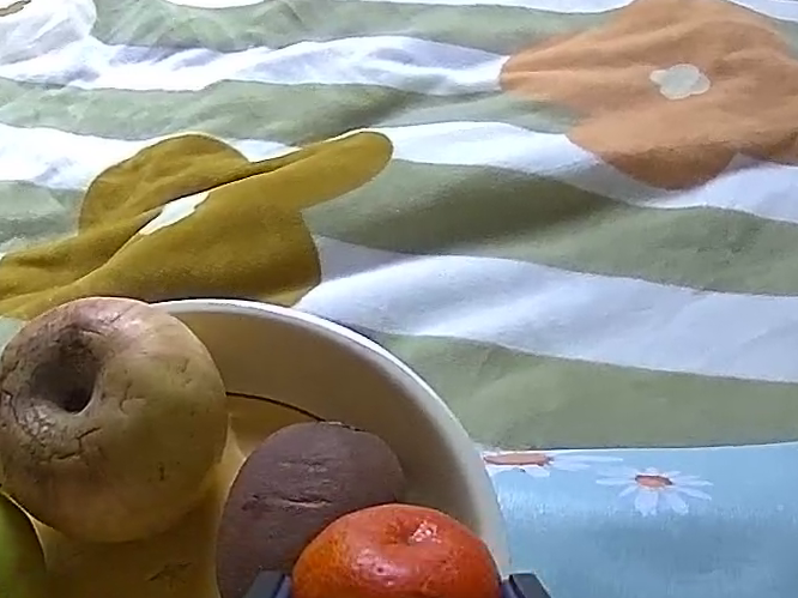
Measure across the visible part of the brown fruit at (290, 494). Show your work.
Actual span ≈ 5.3 cm
Edges: (217, 544), (378, 437)
Apparent span = √((378 - 217)² + (544 - 437)²) = 193 px
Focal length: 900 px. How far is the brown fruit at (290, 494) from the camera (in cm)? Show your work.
Distance from the camera = focal length · actual span / apparent span = 900 · 5.3 / 193 = 24.7 cm
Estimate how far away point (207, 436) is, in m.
0.24
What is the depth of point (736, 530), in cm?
25.7
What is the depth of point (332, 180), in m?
0.60
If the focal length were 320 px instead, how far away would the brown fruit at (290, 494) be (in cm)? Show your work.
Distance from the camera = focal length · actual span / apparent span = 320 · 5.3 / 193 = 8.8 cm
